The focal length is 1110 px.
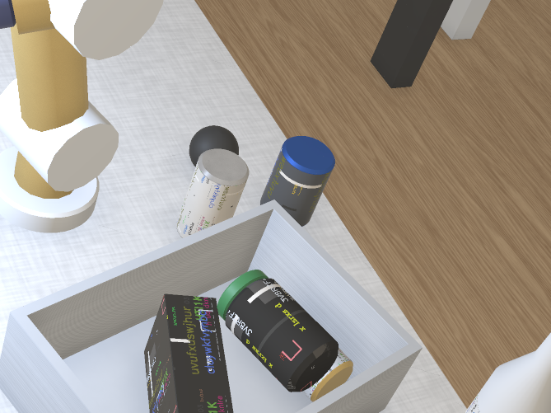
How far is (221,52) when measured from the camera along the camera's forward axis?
5.780ft

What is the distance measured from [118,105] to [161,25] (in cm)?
23.0

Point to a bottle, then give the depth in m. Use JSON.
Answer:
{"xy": [513, 404], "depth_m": 1.131}

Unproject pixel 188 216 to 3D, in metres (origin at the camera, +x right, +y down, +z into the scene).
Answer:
(-0.111, 0.013, 1.408)

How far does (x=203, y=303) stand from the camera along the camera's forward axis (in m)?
1.219

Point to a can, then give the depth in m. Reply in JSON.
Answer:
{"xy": [300, 176], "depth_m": 1.445}

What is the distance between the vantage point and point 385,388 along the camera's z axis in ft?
4.166

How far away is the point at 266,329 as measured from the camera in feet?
3.859

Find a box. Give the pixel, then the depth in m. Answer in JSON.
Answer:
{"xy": [188, 383], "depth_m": 1.134}

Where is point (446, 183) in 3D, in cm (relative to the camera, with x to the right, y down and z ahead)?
(45.0, -6.0, 291.6)

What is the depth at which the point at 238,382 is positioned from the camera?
1.291 meters

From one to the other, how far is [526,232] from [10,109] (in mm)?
1842

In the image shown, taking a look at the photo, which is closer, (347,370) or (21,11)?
(21,11)

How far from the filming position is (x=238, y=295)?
3.939ft

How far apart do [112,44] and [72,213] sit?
1.212ft

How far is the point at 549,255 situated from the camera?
2.827 metres

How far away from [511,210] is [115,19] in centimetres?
204.7

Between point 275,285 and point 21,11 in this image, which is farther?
point 275,285

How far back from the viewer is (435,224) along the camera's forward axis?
2.779 m
